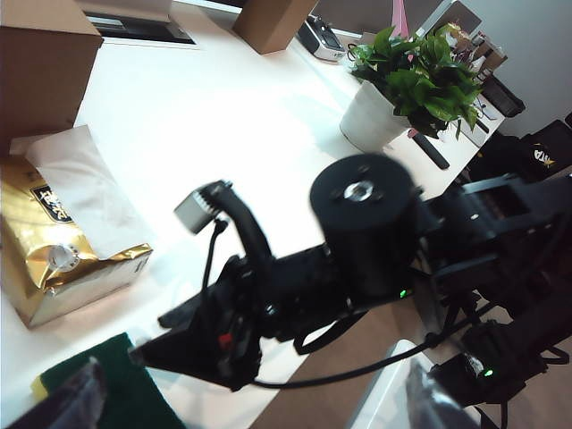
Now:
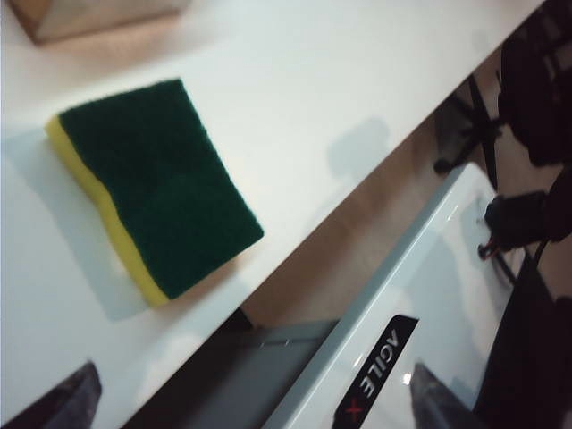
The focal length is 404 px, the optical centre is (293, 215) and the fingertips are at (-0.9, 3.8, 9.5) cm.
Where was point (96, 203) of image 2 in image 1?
out of view
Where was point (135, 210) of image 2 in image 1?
out of view
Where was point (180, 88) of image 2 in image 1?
[125, 339]
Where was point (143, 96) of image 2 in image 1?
[97, 350]
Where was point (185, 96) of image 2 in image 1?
[128, 343]
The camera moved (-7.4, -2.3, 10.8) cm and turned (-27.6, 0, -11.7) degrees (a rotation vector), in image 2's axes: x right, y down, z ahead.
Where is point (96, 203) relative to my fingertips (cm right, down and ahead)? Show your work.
In image 1: out of view, so can't triangulate
Estimated depth ≈ 20.6 cm
Right of the camera = (x - centre x) * depth / focal length = (96 - 293) * 20.6 / 404 = -10.0 cm
Down from the camera = (y - centre y) * depth / focal length = (203 - 215) * 20.6 / 404 = -0.6 cm
Offset = (right, down, depth) - fingertips = (-10.0, -0.6, 20.6) - (-0.9, 3.8, 9.5) = (-9.1, -4.4, 11.1) cm
If I closed now, would that point be between the fingertips? no
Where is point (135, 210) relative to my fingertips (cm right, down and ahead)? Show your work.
In image 1: out of view, so can't triangulate
Estimated depth ≈ 19.4 cm
Right of the camera = (x - centre x) * depth / focal length = (135 - 293) * 19.4 / 404 = -7.6 cm
Down from the camera = (y - centre y) * depth / focal length = (210 - 215) * 19.4 / 404 = -0.2 cm
Offset = (right, down, depth) - fingertips = (-7.6, -0.2, 19.4) - (-0.9, 3.8, 9.5) = (-6.7, -4.0, 9.9) cm
If I closed now, would that point be between the fingertips? no
